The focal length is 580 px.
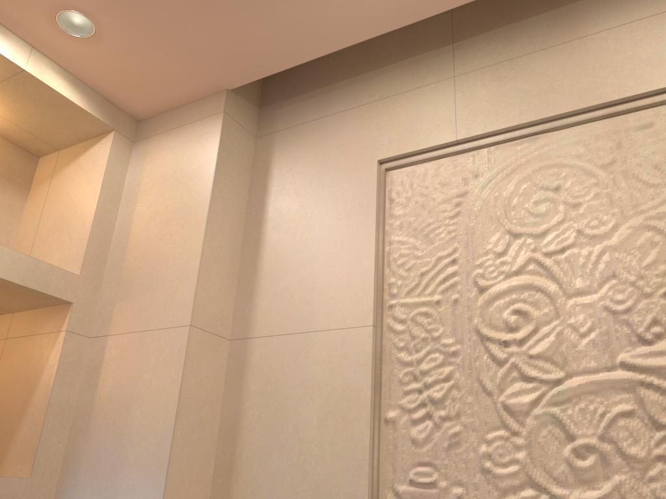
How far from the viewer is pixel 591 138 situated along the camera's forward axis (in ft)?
4.13

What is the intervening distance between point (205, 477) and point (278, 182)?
81 centimetres

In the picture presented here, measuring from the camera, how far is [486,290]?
1254 mm

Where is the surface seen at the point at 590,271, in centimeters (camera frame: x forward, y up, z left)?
(116, -4, -52)

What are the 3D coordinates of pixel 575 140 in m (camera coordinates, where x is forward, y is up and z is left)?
(1.28, 0.24, -0.54)

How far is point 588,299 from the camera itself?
1.14 metres

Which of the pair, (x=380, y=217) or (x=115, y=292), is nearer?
(x=380, y=217)

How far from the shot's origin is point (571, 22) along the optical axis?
1366mm

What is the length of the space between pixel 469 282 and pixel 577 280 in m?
0.22

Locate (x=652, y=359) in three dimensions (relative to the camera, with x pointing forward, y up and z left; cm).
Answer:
(105, -20, -58)

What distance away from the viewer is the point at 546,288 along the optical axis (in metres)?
1.19

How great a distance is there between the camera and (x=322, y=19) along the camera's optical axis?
4.70ft

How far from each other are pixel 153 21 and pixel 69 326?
2.73ft

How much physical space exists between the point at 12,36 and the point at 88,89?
24cm

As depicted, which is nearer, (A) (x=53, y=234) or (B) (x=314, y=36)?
(B) (x=314, y=36)

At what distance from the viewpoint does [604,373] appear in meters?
1.08

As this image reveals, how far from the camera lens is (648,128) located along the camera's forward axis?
1.20 meters

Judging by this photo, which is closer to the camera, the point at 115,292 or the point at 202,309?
the point at 202,309

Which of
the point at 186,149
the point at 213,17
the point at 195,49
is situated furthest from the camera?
the point at 186,149

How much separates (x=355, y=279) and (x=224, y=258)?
15.3 inches

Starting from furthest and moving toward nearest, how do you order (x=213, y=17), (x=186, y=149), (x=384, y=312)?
(x=186, y=149)
(x=213, y=17)
(x=384, y=312)

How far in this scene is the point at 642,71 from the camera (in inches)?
48.5

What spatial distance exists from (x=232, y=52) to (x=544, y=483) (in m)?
1.27
